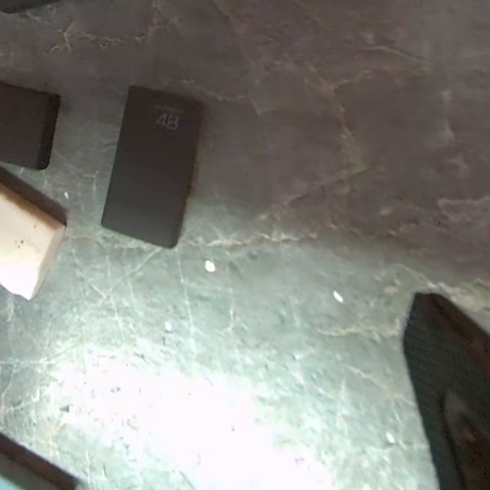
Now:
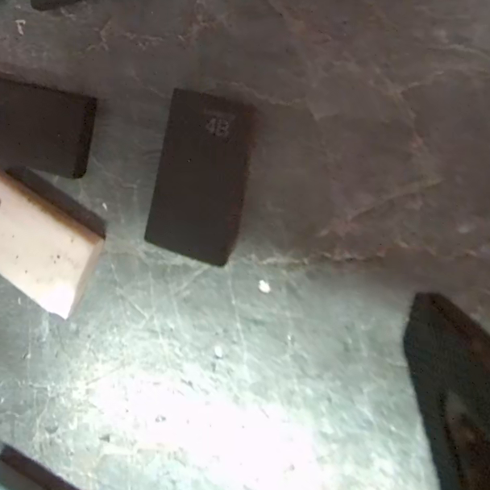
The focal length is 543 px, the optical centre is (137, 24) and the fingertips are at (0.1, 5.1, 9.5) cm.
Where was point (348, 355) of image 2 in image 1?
[283, 327]
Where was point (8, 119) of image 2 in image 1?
out of view
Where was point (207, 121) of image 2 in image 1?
[159, 116]
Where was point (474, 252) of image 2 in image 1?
[393, 232]
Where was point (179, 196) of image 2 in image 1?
[134, 185]
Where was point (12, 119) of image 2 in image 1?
out of view
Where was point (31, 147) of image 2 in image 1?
out of view
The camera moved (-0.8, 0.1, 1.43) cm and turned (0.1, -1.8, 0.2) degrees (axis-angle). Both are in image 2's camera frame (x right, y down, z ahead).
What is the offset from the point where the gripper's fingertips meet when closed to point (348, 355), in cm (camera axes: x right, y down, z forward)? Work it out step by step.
Match in image 1: (283, 327)
Lens distortion: small
With the camera's turn undone = (283, 327) rotated by (-0.1, 1.8, -0.2) degrees = (303, 330)
Parallax in x = 303 − 348 = -45 px
Pixels from centre = 303 − 137 = 166 px
Depth = (focal length × move right − pixels from centre × move ahead) / parallax = (543 × (-0.8) − 166 × 1.43) / (-45) = (-434.4 − 237.38) / (-45) = -671.78 / (-45) = 14.9 cm
Right of the camera ≈ 5.8 cm
Down from the camera ≈ 8.5 cm
From the fingertips = (right, down, depth) − fingertips = (5.8, 8.5, 14.9) − (0.1, 5.1, 9.5) = (5.7, 3.4, 5.4) cm
If I closed now, would that point be between the fingertips? no
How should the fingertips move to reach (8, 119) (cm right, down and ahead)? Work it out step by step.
Match in image 1: out of view, so can't triangulate
Estimated depth ≈ 18.3 cm
Right of the camera ≈ -4.3 cm
Down from the camera ≈ 3.0 cm
From the fingertips = (right, down, depth) − fingertips = (-4.3, 3.0, 18.3) − (0.1, 5.1, 9.5) = (-4.4, -2.1, 8.8) cm
If I closed now, would that point be between the fingertips? no
